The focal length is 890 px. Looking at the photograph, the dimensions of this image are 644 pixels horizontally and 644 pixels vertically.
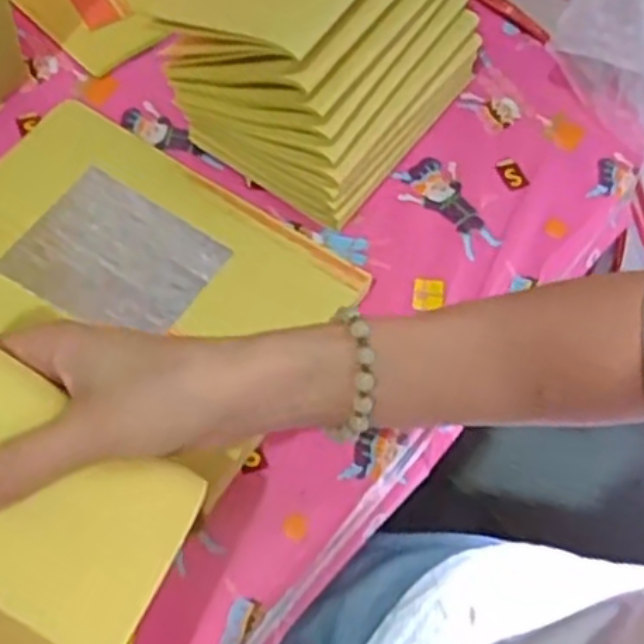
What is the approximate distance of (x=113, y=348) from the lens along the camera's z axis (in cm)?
36.1

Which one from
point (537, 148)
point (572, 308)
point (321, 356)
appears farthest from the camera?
point (537, 148)

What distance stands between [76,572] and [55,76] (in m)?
0.365

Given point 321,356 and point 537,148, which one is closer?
point 321,356

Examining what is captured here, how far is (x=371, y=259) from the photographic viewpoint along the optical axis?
0.538 m

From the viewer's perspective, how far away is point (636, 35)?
1.721 ft

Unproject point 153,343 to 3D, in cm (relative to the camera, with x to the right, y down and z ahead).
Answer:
(-6.9, 0.8, 36.1)

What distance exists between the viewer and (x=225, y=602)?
0.448 meters

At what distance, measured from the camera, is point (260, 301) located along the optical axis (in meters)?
0.508

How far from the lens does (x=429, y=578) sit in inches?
24.34

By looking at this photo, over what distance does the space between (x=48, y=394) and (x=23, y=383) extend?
11mm

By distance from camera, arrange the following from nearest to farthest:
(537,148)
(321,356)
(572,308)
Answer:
(321,356) < (572,308) < (537,148)

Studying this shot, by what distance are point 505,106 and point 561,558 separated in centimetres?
30.8

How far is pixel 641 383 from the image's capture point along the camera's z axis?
0.415m

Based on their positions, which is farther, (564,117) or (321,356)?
(564,117)

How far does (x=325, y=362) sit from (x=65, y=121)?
10.98 inches

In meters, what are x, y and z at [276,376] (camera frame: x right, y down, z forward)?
(-0.019, 0.021, 0.363)

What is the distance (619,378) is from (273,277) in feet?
0.642

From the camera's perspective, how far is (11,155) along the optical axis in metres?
0.544

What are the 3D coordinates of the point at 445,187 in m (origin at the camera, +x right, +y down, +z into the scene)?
(0.078, -0.086, 0.565)

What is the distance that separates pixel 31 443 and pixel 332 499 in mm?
186

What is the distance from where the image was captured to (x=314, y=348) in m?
0.371
